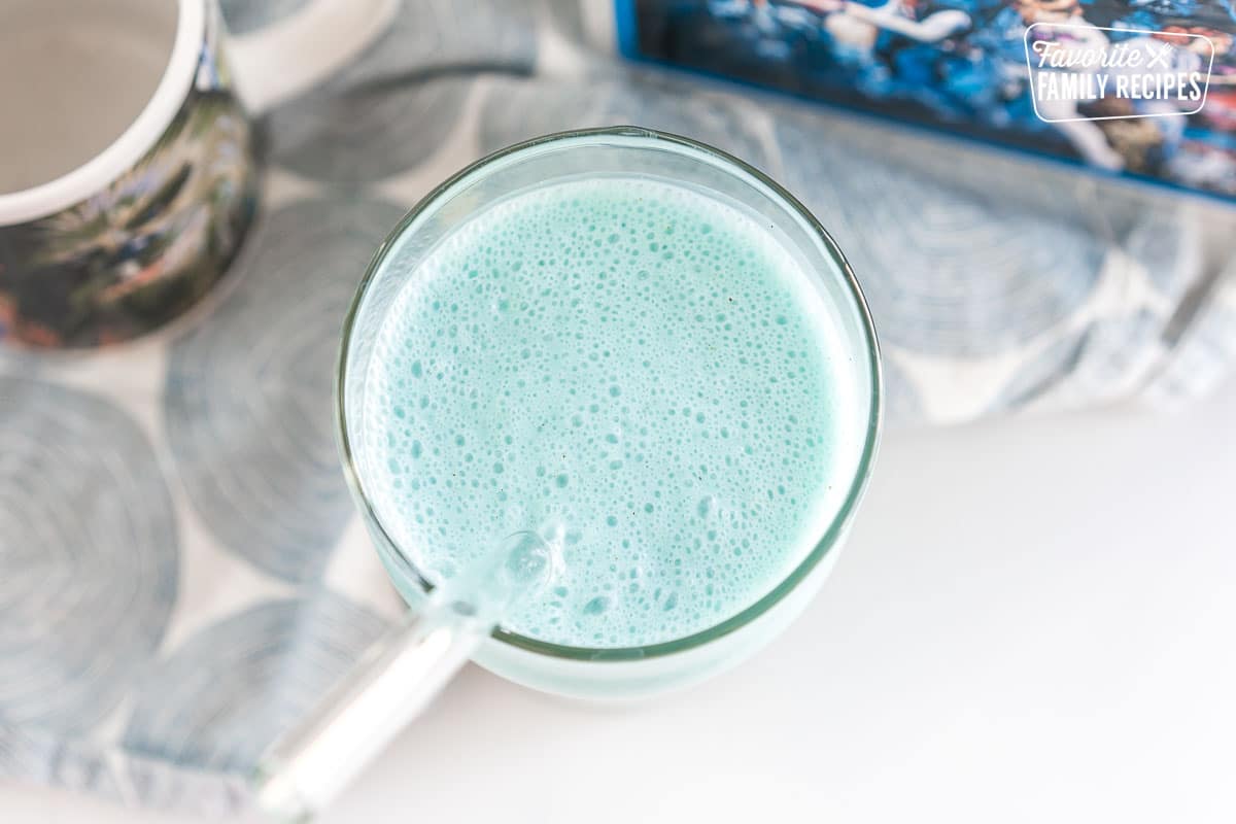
[request] Do you know how wide the frothy blue drink at [610, 408] is? Answer in a sentence.
[reply] That'd be about 74 mm.
[request] What's the range from the camera to the frothy blue drink at [610, 408]? Tell me briefly.
[reply] 290 mm from the camera.
